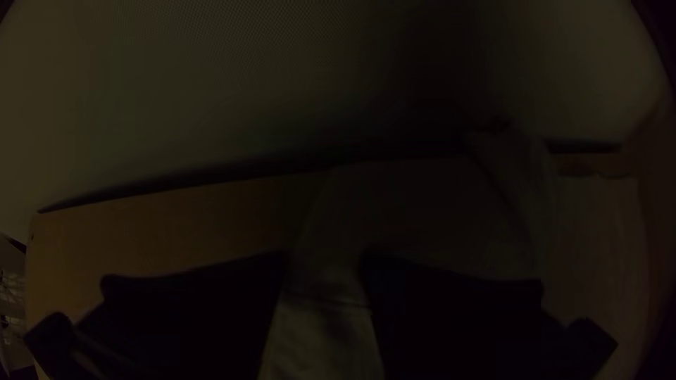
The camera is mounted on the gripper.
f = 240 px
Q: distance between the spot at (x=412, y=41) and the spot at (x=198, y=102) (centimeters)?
11.4 cm
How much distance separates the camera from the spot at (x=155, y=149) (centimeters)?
13.2 cm
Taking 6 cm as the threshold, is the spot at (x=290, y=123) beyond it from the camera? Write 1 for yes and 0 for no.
1
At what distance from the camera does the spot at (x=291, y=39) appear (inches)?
3.9 in
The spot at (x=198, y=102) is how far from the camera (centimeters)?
11.5 cm
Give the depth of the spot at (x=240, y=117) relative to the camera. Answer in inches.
5.0 in
